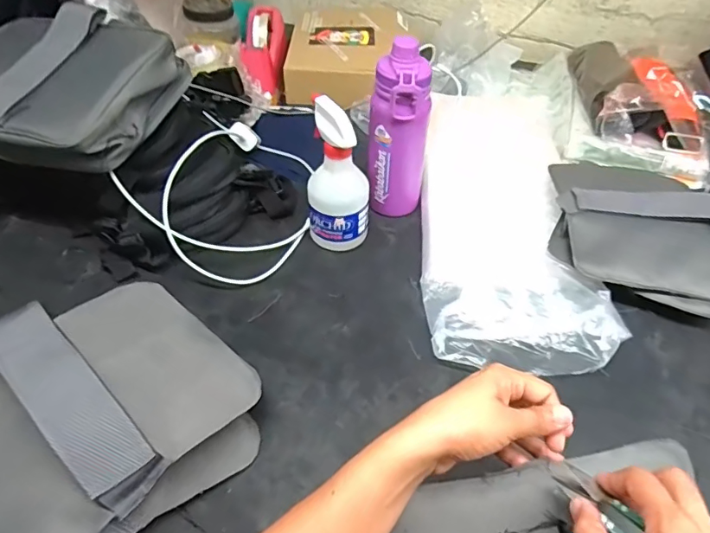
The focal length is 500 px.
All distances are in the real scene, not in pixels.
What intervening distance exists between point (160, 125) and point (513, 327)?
500mm

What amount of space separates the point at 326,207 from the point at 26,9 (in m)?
0.681

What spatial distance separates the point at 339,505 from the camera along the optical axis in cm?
30.9

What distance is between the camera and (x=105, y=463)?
39.2 centimetres

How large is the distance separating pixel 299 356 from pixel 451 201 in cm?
31.9

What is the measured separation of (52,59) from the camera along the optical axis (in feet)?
2.084

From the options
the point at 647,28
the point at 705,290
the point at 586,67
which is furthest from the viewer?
the point at 647,28

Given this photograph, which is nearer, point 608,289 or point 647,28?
point 608,289

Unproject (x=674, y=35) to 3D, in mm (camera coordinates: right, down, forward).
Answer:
(644, -465, 967)

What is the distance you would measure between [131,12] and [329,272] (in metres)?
0.569

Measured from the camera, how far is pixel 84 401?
0.406 m

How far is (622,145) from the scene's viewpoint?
0.758 m

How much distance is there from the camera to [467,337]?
0.566 meters

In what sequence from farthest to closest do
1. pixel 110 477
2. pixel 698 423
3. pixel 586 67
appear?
pixel 586 67 → pixel 698 423 → pixel 110 477

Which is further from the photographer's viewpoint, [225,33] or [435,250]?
[225,33]

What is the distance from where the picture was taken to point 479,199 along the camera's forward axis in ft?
2.362

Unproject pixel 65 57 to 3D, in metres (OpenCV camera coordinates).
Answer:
(-0.362, -0.262, 0.638)

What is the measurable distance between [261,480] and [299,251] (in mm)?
302

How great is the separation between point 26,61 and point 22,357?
0.411 meters

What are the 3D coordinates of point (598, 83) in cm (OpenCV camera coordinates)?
(41.2, -30.9, 81.9)

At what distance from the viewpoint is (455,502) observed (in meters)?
0.361

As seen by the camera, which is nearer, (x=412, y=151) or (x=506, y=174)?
(x=412, y=151)

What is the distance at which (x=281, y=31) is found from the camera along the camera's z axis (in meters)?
0.943
